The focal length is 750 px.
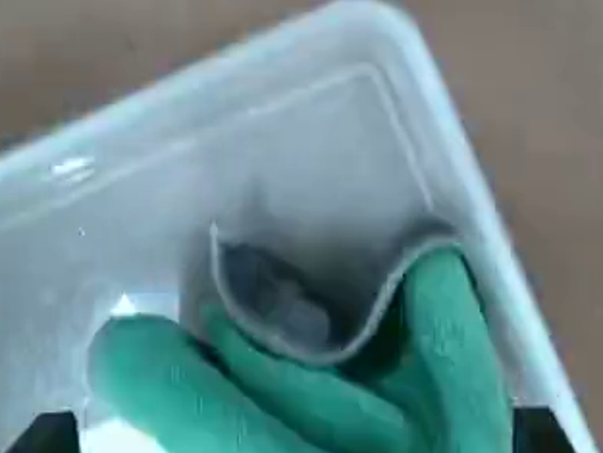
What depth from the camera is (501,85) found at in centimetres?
25.1

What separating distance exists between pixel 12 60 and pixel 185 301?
10.6 cm

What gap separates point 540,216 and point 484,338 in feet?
0.211

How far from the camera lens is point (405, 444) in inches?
8.31

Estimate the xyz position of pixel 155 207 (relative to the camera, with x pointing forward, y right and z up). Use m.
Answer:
(0.267, -0.051, 0.007)

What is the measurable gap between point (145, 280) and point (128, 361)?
69mm

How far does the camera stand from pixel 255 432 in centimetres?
20.3

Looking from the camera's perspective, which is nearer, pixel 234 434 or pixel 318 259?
pixel 234 434

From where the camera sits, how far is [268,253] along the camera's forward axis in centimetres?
26.6

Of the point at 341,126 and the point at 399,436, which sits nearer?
the point at 399,436

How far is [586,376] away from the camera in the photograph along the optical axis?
0.276m

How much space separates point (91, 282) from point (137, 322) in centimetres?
6.6

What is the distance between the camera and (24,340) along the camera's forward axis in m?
0.283

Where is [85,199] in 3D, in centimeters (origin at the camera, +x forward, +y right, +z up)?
(26.7, -7.6, 1.0)

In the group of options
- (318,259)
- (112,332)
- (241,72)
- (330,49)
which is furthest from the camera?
(318,259)

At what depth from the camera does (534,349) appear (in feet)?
0.826

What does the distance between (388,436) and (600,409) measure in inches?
4.34

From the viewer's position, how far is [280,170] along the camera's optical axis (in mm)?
260

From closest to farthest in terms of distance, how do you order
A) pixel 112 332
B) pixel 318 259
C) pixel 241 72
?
pixel 241 72
pixel 112 332
pixel 318 259

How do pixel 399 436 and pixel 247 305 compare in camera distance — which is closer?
pixel 399 436

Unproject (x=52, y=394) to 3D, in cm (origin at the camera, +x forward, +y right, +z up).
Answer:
(28.7, -9.1, -6.1)

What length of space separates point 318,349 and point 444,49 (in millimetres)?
109

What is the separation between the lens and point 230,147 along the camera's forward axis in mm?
259
